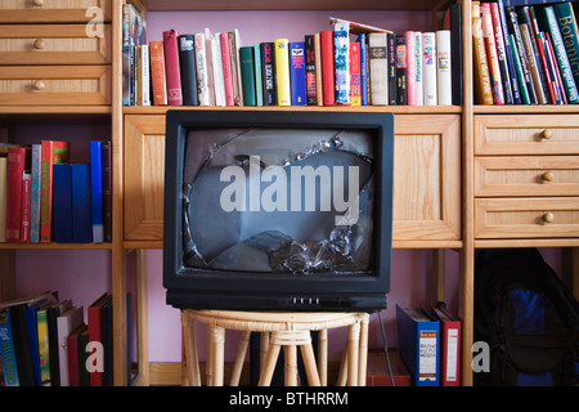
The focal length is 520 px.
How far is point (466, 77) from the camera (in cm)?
156.9
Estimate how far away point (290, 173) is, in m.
1.311
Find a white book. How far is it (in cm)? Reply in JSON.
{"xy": [444, 67], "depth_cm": 158.7}
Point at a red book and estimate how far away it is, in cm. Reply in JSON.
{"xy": [46, 183], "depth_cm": 158.4}
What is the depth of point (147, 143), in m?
1.579
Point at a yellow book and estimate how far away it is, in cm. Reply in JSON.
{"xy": [282, 71], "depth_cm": 159.9}
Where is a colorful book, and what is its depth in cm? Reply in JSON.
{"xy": [97, 191], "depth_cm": 157.4}
